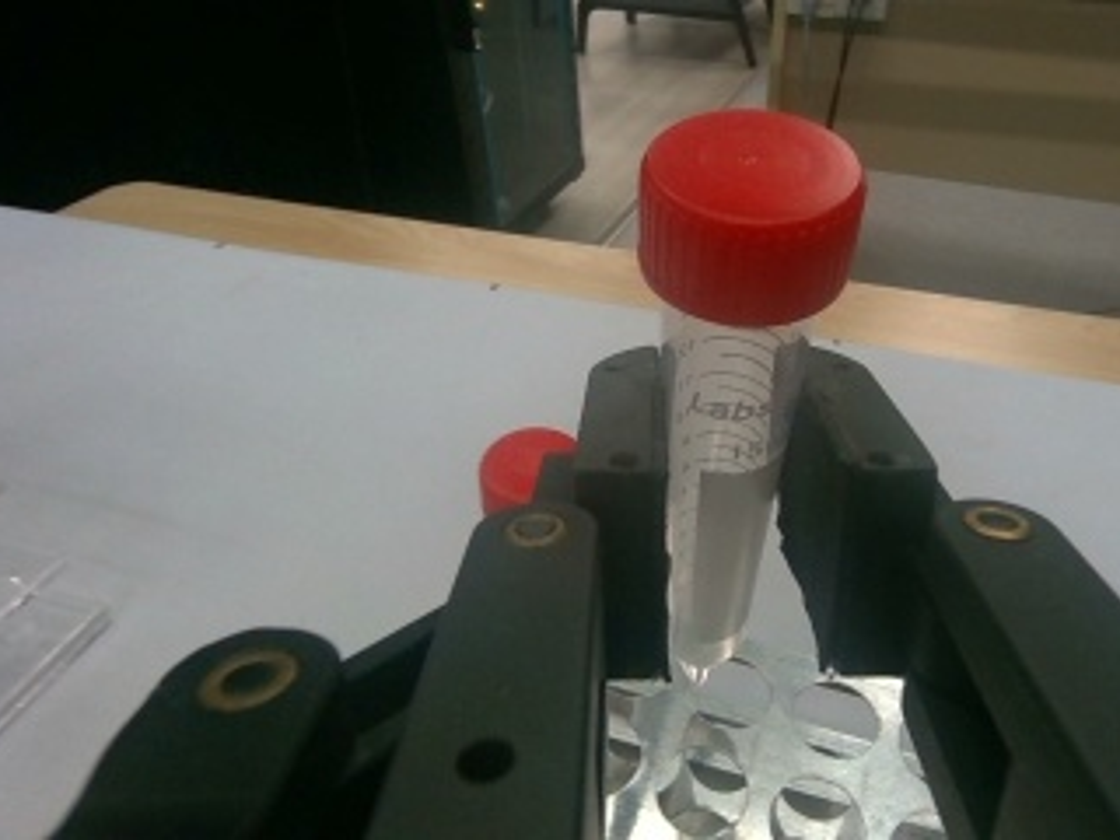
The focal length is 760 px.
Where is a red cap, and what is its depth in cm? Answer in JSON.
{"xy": [754, 176], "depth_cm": 6.2}
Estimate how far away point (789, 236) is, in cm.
6.1
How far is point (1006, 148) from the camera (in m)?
1.39
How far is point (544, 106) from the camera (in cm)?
185.9
